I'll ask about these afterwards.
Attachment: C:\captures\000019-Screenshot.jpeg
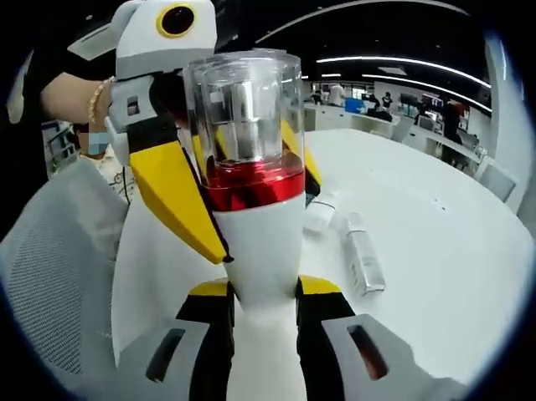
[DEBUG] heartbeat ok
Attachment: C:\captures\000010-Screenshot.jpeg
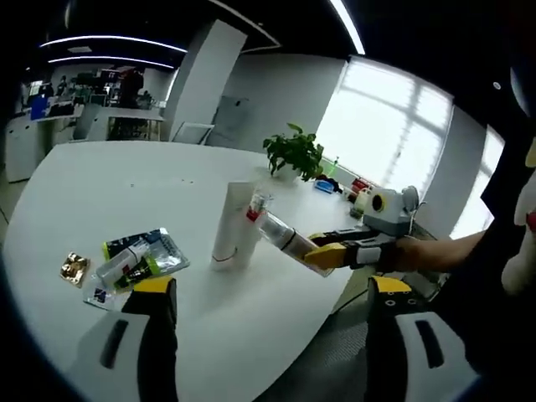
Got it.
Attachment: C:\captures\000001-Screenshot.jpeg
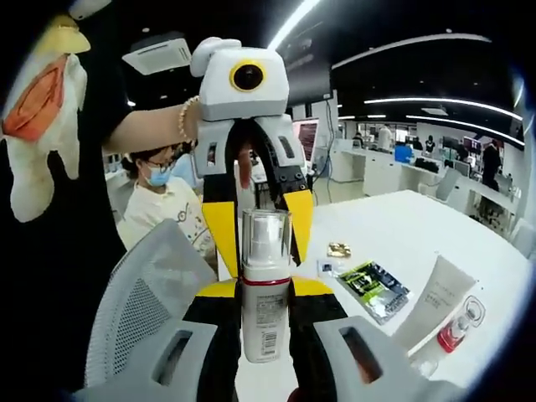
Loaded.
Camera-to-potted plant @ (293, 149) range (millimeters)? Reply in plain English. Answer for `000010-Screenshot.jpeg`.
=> Around 946 mm.
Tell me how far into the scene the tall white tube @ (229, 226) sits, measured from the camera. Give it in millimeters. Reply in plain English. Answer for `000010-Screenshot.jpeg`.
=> Approximately 278 mm.
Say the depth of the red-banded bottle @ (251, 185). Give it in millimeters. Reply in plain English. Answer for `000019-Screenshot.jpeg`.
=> Estimated at 58 mm.
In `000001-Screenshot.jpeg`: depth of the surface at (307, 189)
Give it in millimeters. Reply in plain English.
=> Estimated at 124 mm.
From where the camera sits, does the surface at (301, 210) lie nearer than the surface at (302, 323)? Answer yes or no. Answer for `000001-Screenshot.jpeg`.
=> no
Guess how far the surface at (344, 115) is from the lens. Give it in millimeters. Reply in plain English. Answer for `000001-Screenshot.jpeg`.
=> Looks like 4647 mm.
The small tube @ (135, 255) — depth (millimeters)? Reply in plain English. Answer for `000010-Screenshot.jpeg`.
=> I'd estimate 226 mm.
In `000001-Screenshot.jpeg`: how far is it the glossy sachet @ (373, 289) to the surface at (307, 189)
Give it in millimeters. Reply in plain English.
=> Just about 321 mm.
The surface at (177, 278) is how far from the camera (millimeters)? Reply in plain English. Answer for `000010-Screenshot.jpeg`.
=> 264 mm, roughly.
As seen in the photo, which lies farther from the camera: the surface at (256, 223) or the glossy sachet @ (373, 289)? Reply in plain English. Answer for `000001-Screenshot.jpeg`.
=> The glossy sachet @ (373, 289) is further away.
